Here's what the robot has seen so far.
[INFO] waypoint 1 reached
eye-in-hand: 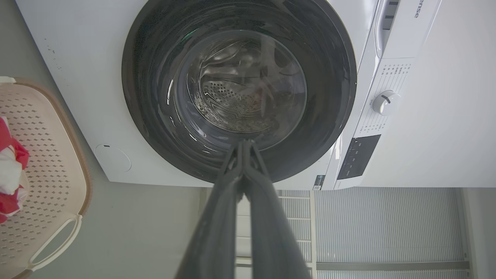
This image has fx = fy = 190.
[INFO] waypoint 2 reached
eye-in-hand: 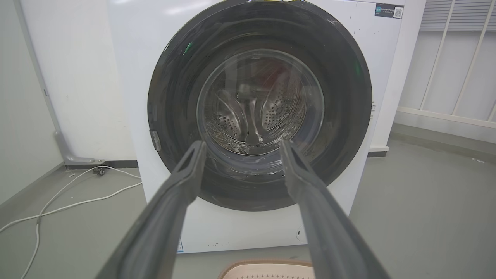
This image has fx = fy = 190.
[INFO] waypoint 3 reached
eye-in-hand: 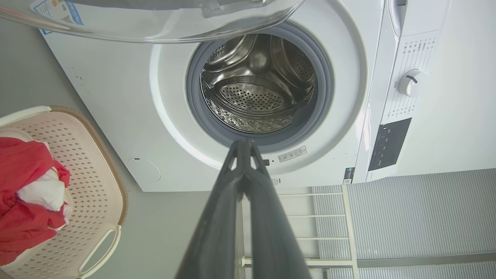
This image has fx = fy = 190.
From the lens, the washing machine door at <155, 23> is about 37cm away.
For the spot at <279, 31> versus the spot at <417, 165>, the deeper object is the spot at <417, 165>.
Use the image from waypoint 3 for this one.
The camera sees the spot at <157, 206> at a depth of 79cm.
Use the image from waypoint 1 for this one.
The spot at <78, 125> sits 53cm from the camera.
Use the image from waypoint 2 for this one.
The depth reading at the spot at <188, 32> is 34cm.
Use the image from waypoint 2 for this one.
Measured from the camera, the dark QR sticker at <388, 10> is 39cm away.
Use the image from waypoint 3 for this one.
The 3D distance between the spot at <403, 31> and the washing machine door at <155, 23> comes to 48cm.
